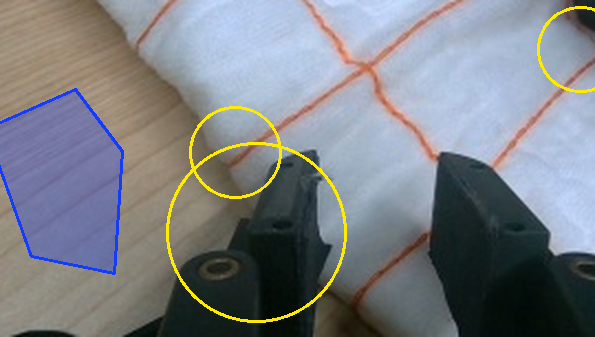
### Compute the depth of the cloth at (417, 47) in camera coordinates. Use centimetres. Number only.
12.9

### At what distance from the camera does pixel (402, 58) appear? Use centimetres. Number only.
12.7

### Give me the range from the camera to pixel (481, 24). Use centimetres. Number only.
13.5

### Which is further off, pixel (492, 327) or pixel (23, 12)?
pixel (23, 12)

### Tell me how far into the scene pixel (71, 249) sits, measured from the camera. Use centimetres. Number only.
11.2

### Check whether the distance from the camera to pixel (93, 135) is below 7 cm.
No.

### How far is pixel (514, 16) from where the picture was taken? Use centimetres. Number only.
13.9

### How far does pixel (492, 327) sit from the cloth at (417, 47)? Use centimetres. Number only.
8.1

